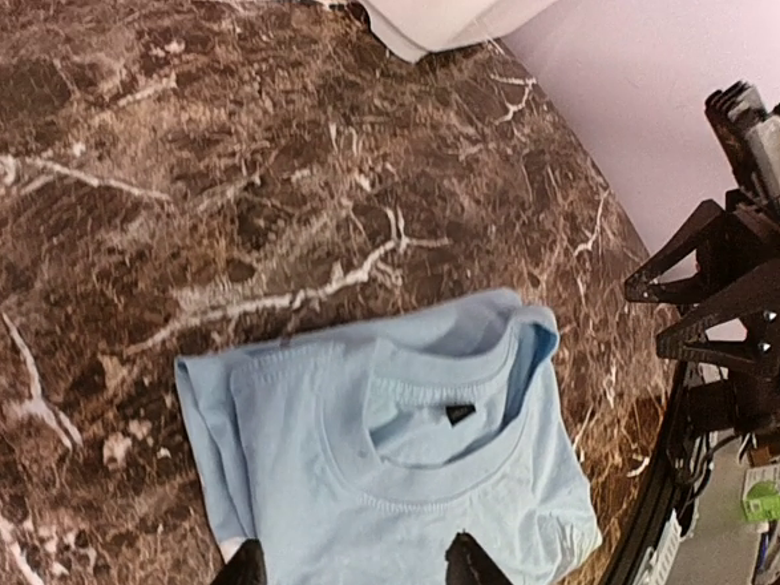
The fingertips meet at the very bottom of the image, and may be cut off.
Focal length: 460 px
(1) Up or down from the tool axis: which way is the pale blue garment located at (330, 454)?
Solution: down
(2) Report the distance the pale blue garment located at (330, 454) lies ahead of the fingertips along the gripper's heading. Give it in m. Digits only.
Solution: 0.099
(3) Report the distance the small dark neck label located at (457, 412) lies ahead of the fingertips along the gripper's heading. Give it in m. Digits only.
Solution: 0.141
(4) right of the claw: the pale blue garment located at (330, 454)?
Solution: nope
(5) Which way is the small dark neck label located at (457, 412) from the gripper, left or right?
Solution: right
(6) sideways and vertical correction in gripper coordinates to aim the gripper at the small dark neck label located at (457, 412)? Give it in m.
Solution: right 0.059, down 0.063
